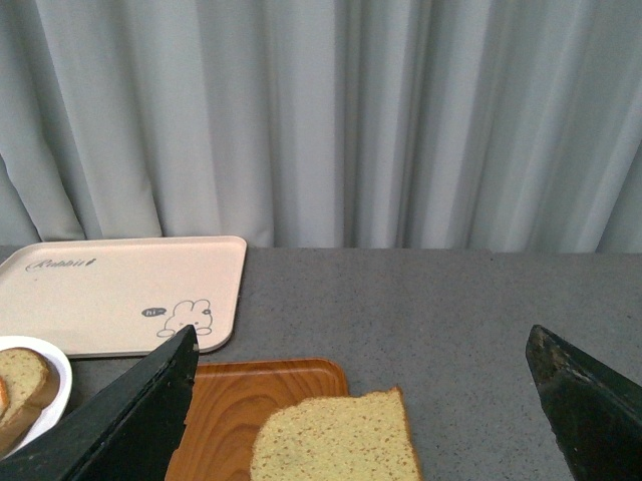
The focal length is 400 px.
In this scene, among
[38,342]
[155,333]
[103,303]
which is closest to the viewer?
[38,342]

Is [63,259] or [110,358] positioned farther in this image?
[63,259]

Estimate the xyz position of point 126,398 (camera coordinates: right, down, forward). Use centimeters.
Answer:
(-3.6, 2.8, 7.2)

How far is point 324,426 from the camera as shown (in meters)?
0.371

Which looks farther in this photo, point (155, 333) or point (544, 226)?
point (544, 226)

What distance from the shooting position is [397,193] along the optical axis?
663mm

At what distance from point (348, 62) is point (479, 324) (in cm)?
40.7

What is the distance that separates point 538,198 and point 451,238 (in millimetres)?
153

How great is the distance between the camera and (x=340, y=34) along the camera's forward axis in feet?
1.748

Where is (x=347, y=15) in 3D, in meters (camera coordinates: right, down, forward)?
(0.035, -0.309, 0.533)

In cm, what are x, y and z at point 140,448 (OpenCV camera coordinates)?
(-3.4, 3.8, 7.4)

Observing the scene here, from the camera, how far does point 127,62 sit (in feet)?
1.794

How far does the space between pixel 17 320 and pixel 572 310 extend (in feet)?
2.493

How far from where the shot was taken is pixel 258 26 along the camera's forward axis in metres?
0.531

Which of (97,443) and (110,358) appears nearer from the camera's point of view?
(97,443)

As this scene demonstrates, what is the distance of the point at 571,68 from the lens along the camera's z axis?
0.558m

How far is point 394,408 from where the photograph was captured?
37.8cm

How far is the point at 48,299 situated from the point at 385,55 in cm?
59.5

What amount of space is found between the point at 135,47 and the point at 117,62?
0.032 meters

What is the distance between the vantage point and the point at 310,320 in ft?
1.758

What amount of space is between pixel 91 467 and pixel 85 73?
0.605 m

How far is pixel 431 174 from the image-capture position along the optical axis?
66.6 centimetres

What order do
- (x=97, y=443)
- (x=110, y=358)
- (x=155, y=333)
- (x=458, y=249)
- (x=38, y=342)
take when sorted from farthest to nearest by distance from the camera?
(x=458, y=249) → (x=155, y=333) → (x=110, y=358) → (x=38, y=342) → (x=97, y=443)
